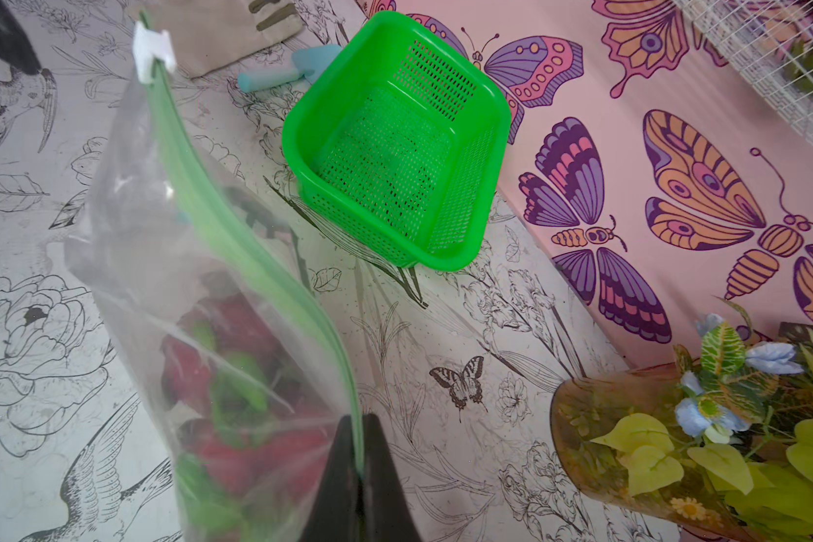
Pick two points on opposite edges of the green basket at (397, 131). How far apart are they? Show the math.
Physical span ≈ 26.6 cm
Edges: (318, 80), (490, 207)
Span in pixels = √((490 − 318)² + (207 − 80)²) = 214 px
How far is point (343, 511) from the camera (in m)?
0.063
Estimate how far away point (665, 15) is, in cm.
40.1
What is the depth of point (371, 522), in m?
0.061
